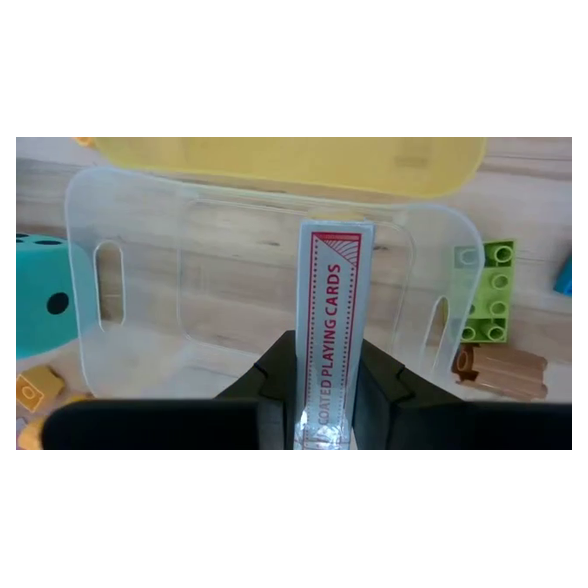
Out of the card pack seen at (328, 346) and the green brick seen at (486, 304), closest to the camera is the card pack.
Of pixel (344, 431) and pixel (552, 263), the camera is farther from pixel (552, 263).
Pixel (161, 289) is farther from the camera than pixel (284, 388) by one hundred seventy-four millimetres.
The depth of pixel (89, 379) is two hundred eighty-four millimetres.
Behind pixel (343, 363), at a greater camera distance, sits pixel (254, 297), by one hundred forty-two millimetres.
